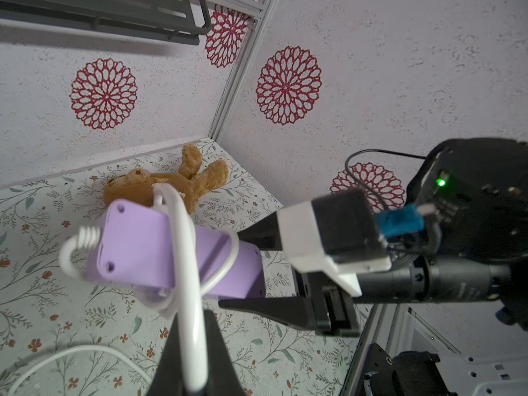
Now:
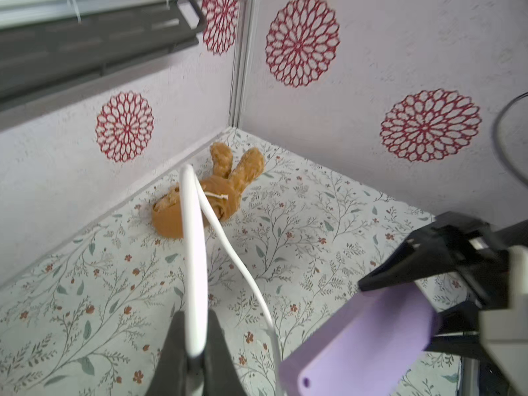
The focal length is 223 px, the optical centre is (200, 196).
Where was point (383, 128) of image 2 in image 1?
[333, 184]
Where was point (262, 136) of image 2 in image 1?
[234, 157]
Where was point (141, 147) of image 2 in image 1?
[115, 122]
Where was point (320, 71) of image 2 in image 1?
[297, 116]
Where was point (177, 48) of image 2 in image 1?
[176, 39]
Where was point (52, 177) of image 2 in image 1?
[7, 113]
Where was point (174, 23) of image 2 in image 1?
[181, 16]
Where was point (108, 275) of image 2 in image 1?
[38, 234]
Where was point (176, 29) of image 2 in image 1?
[181, 20]
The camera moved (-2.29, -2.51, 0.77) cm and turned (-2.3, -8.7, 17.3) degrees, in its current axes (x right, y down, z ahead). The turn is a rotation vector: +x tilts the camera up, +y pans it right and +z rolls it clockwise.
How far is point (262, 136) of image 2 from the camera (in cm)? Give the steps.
In image 1: (234, 157)
Lens distortion: small
With the camera's turn undone = (234, 157) rotated by (2.3, 8.7, -17.3) degrees = (254, 133)
Shift in x = 254 − 262 = -8 px, too small to triangulate
Depth ≈ 88.3 cm
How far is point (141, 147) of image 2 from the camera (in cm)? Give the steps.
In image 1: (115, 122)
Lens distortion: small
With the camera's turn undone = (115, 122) rotated by (2.3, 8.7, -17.3) degrees = (132, 139)
Shift in x = 132 − 141 = -9 px, too small to triangulate
Depth ≈ 61.6 cm
